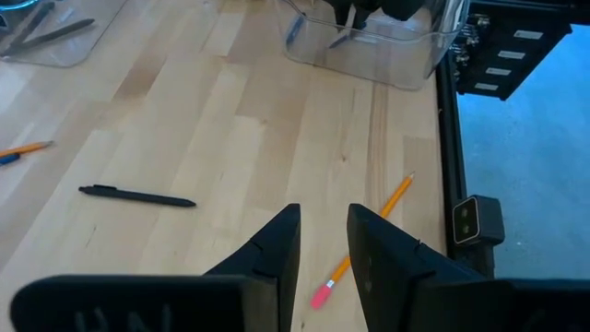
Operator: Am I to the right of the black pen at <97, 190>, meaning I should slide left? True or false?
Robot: true
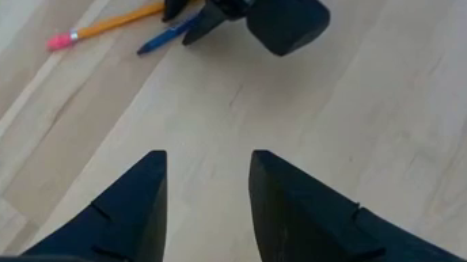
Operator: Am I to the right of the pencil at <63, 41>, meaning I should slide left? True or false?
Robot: true
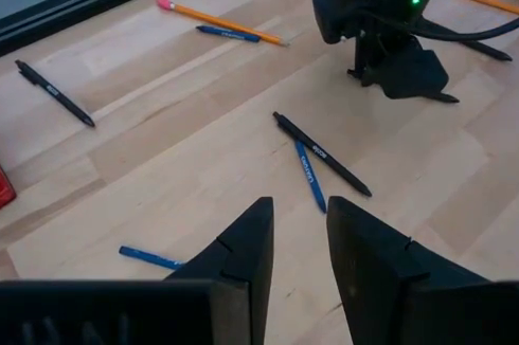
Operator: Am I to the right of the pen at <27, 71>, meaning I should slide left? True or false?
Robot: true
